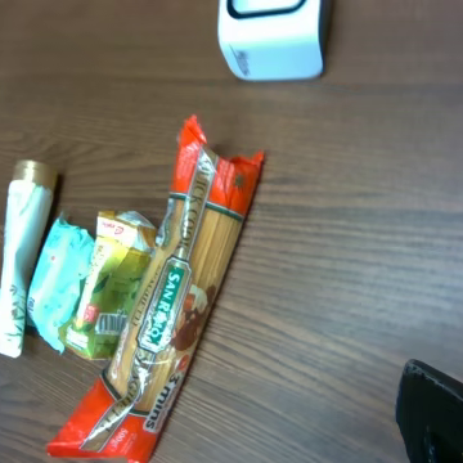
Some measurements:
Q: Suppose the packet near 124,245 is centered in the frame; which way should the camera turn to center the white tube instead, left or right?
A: Left.
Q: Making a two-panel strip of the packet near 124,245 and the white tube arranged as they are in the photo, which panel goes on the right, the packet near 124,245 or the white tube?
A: The packet.
